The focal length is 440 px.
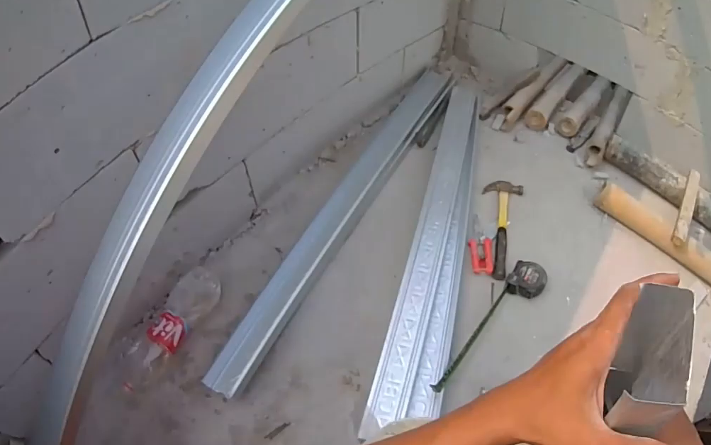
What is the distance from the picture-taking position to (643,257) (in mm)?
866

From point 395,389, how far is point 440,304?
0.205 metres

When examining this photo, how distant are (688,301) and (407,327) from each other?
635 millimetres

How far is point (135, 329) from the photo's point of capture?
2.821ft

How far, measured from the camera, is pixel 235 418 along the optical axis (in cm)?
76.7

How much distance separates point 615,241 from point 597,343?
84.3 cm

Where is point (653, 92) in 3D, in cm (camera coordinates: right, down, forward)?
(86.6, -39.9, 102.0)

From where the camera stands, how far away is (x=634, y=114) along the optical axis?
109.8 centimetres

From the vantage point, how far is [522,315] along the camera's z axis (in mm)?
830

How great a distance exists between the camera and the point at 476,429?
9.74 inches

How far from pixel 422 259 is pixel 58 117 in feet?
2.404

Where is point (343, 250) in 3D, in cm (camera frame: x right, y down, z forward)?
(-2.8, 6.3, 99.0)

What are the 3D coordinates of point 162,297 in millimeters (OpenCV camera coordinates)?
(-426, 159, 879)

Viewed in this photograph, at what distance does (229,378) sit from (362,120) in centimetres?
77.9

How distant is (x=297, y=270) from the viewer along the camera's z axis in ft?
2.886

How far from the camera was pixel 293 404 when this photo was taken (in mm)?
769

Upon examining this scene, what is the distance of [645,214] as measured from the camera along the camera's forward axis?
0.889 metres
